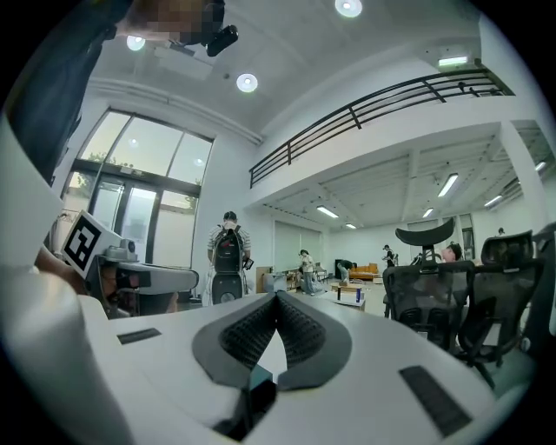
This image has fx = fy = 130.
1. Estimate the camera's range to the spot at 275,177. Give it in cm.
289.6 cm.
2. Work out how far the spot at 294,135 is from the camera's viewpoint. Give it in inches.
118.4 in.
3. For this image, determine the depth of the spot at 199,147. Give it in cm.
320.1 cm.
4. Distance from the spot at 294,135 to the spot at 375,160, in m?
2.168 m.
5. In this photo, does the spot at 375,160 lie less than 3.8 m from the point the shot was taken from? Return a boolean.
True
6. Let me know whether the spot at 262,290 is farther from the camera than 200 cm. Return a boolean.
True
